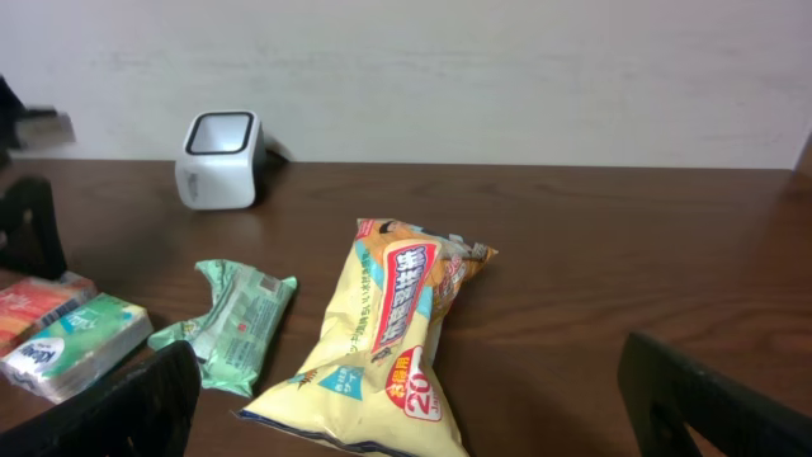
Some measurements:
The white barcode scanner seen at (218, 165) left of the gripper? Yep.
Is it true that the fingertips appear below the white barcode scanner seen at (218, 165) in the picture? Yep.
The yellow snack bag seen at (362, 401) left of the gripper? Yep.
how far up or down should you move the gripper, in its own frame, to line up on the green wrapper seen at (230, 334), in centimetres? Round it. You'd move 11cm down.
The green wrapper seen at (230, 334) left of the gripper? Yep.
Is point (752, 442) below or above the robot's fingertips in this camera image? In the camera image, point (752, 442) is below the robot's fingertips.
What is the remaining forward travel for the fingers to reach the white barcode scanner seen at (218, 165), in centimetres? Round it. About 36cm.
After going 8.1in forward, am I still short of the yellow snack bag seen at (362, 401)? Nope.
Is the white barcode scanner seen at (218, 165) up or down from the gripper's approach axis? You'd move down.
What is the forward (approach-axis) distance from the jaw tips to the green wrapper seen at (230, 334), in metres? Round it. Looks like 0.15m.
